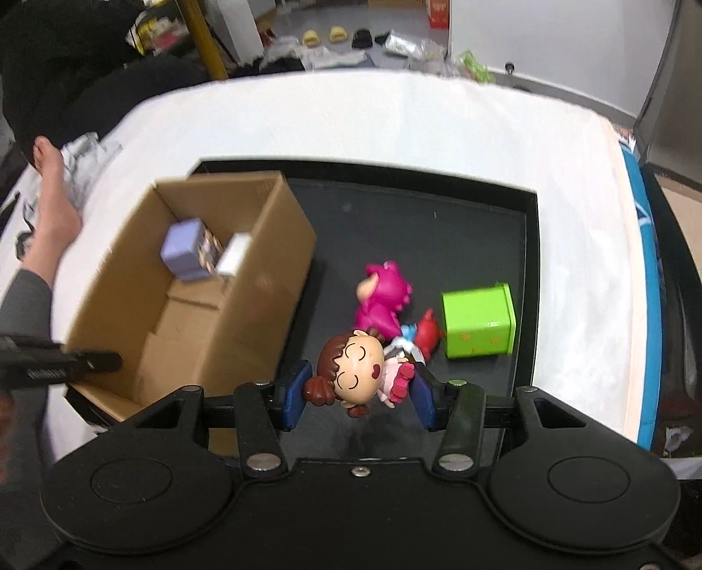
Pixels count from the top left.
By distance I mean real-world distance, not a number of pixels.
The vector from the spot at (121, 325) to the spot at (561, 234) has a length of 17.4 inches.
Depth comparison of the spot at (287, 226) and the spot at (561, 234): the farther is the spot at (561, 234).
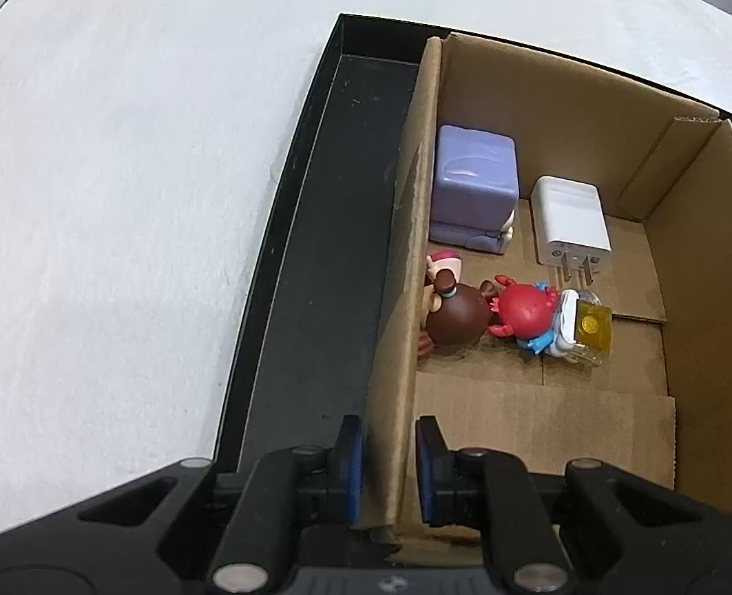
The vector from the spot at (200, 470) to the spot at (263, 288) has a length of 6.0 inches.
Depth comparison of the spot at (727, 358) and the spot at (200, 470): the farther is the spot at (727, 358).
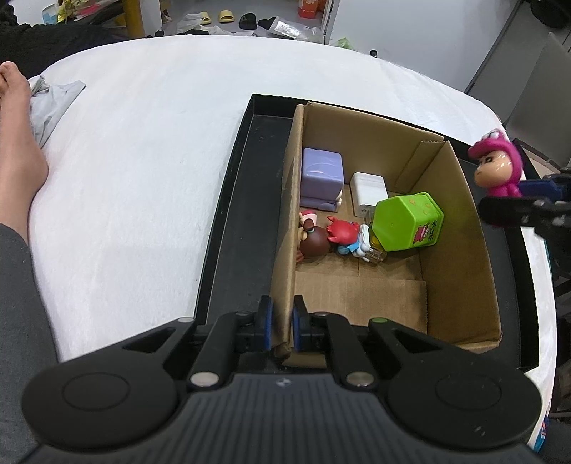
The vector from the spot at (415, 83) to the spot at (263, 11) has a length of 70.9 inches.
Depth comparison of the spot at (184, 224) and the spot at (293, 71): the farther is the spot at (293, 71).
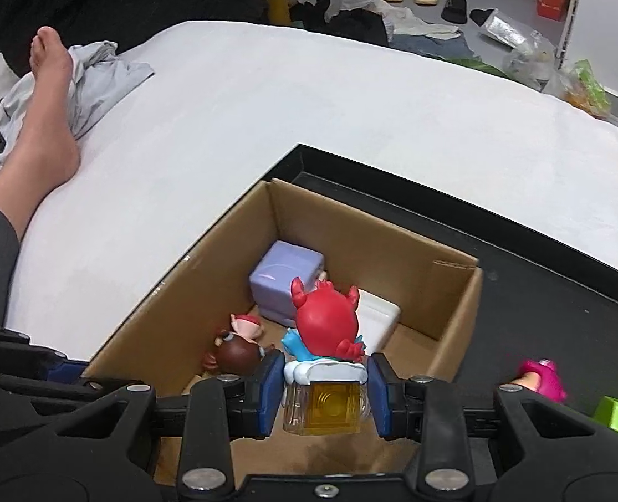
The vector from the spot at (445, 118) to the spot at (478, 15) has a length of 56.5 inches.
Depth comparison of the spot at (546, 416) and the spot at (75, 188): the farther is the spot at (75, 188).
